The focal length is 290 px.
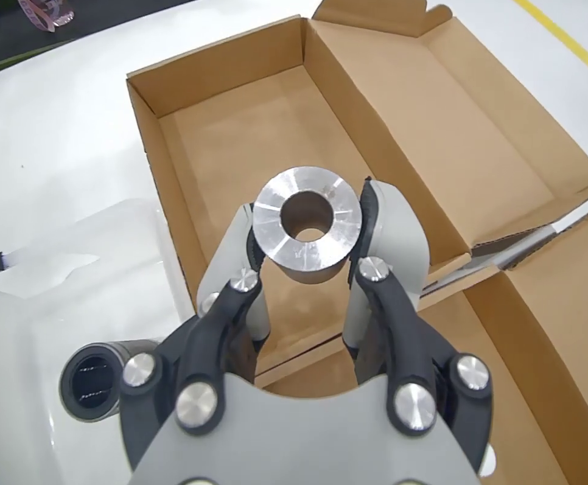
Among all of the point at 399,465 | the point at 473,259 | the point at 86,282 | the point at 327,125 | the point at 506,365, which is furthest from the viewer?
the point at 327,125

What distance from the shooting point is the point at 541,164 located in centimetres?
30.7

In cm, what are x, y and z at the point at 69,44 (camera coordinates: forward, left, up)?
(40.4, 33.7, 29.2)

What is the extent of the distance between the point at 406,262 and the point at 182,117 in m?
0.342

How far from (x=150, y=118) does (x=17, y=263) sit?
0.184 metres

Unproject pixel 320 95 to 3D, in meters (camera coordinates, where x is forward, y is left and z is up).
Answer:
(0.340, -0.030, 0.182)

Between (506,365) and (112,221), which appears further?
(506,365)

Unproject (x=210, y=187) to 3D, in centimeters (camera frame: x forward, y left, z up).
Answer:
(32.1, 9.2, 6.1)

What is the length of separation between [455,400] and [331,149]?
291 millimetres

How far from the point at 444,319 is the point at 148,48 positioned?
1.660ft

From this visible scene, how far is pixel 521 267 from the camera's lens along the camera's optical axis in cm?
21.4

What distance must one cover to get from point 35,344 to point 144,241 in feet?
0.498

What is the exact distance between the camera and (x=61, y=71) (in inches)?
15.43

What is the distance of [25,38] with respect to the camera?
2.205ft

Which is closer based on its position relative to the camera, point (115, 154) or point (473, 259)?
point (473, 259)

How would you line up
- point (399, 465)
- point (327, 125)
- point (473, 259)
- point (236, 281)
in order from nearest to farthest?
1. point (399, 465)
2. point (236, 281)
3. point (473, 259)
4. point (327, 125)

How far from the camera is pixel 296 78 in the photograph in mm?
349

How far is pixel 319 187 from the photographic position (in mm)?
109

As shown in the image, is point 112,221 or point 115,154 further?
point 115,154

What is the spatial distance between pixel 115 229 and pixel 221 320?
19.8 cm

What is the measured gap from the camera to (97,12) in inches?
27.01

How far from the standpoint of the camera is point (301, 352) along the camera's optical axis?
212mm

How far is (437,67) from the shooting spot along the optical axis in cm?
35.0
